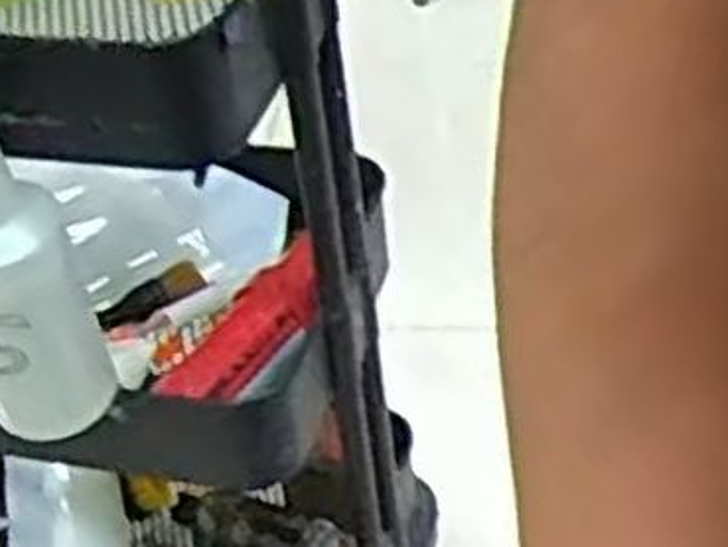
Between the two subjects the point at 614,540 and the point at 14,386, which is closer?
the point at 614,540

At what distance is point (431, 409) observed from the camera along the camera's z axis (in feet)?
5.97

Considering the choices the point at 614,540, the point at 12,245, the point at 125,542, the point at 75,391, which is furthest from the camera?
the point at 125,542

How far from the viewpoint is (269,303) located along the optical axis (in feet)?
3.54

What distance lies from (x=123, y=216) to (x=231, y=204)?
9.3 centimetres

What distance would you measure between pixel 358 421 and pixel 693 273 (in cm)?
89.0

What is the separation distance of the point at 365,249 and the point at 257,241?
13.0 centimetres

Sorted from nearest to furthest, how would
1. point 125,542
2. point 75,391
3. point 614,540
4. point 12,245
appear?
point 614,540 < point 12,245 < point 75,391 < point 125,542

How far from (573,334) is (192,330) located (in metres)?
0.86

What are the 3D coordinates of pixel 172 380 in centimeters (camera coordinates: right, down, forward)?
(-13.3, 7.4, 102.9)

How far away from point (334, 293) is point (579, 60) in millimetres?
769

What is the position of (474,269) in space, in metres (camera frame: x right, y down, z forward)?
(0.133, -0.005, 1.797)

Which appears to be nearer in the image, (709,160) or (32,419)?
(709,160)

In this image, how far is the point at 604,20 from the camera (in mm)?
306

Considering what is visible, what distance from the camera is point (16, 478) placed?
135.0 cm

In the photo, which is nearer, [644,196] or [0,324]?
[644,196]

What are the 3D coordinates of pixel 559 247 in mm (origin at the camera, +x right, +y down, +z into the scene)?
(40, -5, 302)

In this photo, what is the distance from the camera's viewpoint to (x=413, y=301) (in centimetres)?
173.0

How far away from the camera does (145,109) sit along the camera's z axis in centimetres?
85.7

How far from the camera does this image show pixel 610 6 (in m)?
0.31

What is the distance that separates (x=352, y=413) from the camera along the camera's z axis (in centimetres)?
115.4

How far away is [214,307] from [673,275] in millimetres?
867

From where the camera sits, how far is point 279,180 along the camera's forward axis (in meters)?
1.23
